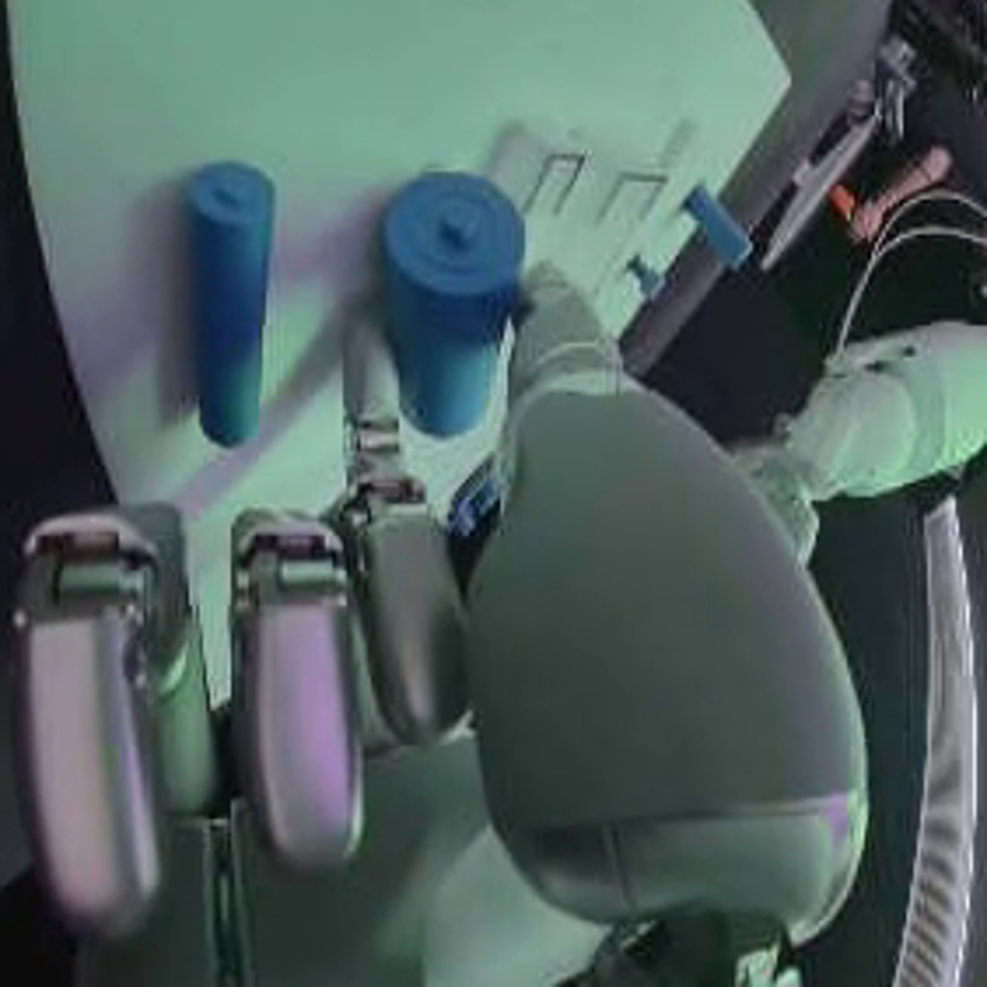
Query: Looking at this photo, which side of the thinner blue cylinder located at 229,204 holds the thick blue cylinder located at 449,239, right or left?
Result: right
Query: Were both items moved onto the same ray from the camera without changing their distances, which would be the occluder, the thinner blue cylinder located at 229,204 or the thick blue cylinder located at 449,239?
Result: the thinner blue cylinder
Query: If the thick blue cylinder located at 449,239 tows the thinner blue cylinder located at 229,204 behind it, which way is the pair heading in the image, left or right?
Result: right
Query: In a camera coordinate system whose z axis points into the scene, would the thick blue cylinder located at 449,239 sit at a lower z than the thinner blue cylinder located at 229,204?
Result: no
